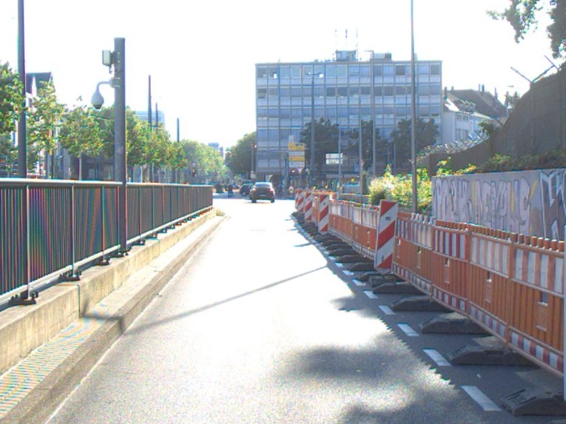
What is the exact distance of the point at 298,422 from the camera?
7.39 meters

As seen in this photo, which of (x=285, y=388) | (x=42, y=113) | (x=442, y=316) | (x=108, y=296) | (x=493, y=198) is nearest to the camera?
(x=285, y=388)

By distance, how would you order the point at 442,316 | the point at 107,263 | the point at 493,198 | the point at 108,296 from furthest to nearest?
the point at 493,198, the point at 107,263, the point at 108,296, the point at 442,316

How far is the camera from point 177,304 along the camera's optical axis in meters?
14.5

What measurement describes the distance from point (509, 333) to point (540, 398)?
3.02 meters

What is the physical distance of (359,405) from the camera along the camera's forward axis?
7.97 meters

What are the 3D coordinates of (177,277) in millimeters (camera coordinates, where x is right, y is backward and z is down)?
(-1700, -18501, 1008)

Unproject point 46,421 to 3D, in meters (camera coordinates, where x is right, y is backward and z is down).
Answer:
(-1.49, -7.23, 1.26)

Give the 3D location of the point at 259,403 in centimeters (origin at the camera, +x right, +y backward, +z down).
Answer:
(-17, -808, 129)

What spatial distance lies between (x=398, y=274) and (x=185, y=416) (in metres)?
11.4

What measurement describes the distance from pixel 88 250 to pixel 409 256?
5.62 metres

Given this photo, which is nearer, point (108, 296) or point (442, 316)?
point (442, 316)

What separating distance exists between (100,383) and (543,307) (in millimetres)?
3605

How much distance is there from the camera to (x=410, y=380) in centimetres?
908

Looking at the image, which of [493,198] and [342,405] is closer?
[342,405]

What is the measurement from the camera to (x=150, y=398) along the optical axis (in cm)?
820

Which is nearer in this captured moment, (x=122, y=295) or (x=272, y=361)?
(x=272, y=361)

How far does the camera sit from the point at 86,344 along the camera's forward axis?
31.7ft

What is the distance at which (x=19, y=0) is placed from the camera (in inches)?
1663

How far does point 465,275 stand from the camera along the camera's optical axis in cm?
1274

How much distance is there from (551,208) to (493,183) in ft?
15.2

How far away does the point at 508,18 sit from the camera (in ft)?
166

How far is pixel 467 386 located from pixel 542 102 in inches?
745
